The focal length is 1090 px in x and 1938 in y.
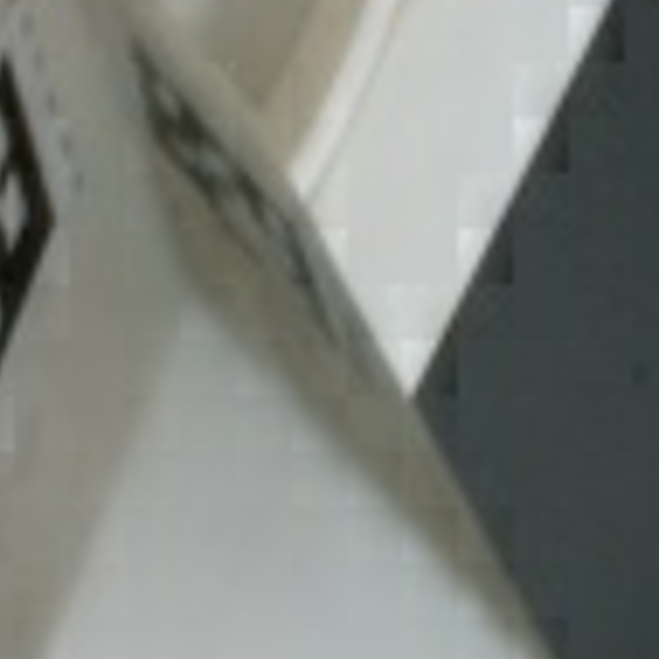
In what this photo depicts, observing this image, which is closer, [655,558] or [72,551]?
[72,551]

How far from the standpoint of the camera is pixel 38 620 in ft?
0.25

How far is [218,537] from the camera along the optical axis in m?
0.07

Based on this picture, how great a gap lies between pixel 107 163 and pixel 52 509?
0.02 metres

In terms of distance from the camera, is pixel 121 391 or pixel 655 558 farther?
pixel 655 558

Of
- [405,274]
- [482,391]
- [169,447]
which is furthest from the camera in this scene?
[482,391]

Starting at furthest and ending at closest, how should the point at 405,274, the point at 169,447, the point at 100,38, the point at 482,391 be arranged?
the point at 482,391, the point at 405,274, the point at 100,38, the point at 169,447

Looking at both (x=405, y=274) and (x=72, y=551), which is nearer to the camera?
(x=72, y=551)

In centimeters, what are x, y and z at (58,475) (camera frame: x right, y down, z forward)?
(-2.0, 0.6, 7.8)

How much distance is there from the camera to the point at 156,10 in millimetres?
124

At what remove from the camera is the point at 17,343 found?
3.49 inches

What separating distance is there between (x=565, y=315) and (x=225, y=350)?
12.1cm

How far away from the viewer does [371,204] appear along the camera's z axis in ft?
0.47

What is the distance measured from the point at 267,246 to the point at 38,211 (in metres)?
0.02

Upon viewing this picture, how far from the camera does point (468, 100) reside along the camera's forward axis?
142mm

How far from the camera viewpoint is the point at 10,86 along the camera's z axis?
102mm

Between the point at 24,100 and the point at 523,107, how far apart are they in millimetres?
68

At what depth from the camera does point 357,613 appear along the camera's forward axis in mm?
77

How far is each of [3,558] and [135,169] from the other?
20 mm

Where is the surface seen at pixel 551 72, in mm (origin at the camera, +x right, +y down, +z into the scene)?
(27, -18, 142)

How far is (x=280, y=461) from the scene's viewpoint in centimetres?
7.4

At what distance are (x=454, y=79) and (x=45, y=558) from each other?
0.255ft

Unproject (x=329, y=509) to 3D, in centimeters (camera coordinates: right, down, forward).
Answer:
(0.0, 0.7, 7.5)
